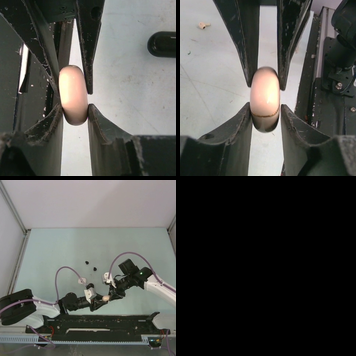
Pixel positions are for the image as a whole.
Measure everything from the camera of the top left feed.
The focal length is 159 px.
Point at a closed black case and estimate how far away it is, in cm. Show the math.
Location: (172, 44)
Edges: (171, 57), (172, 31)
Size in the image = √((172 − 171)² + (57 − 31)²) = 26 px
Actual size ≈ 3.8 cm
Depth = focal length × actual size ÷ size in the image = 159 × 3.8 ÷ 26 = 23.2 cm
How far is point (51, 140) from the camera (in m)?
0.07
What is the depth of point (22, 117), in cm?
30.2
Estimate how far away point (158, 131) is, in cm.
25.5
